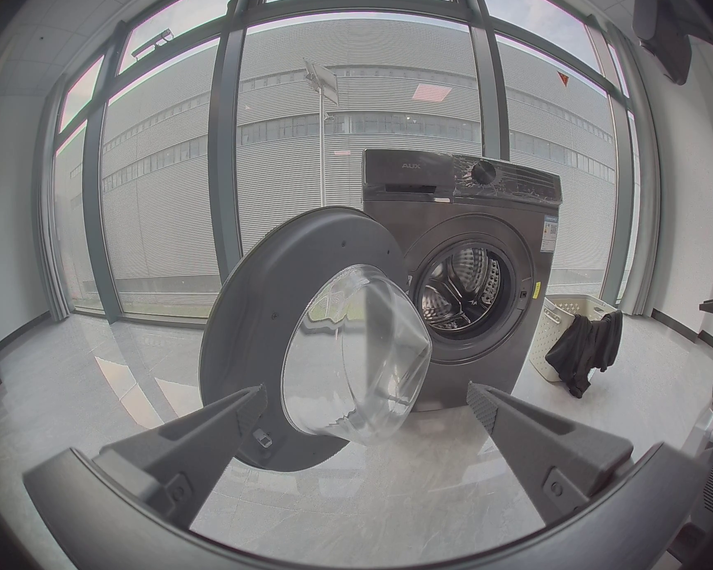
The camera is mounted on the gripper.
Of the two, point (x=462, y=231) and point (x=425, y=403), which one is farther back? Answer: Point (x=425, y=403)
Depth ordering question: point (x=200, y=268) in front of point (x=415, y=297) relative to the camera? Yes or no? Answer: No
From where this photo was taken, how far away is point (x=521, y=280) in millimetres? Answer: 547 mm
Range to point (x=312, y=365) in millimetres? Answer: 244 mm
